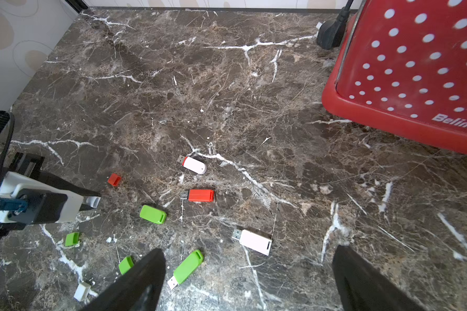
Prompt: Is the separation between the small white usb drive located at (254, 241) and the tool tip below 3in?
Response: No

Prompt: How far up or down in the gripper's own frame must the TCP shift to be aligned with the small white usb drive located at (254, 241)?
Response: 4.3in down

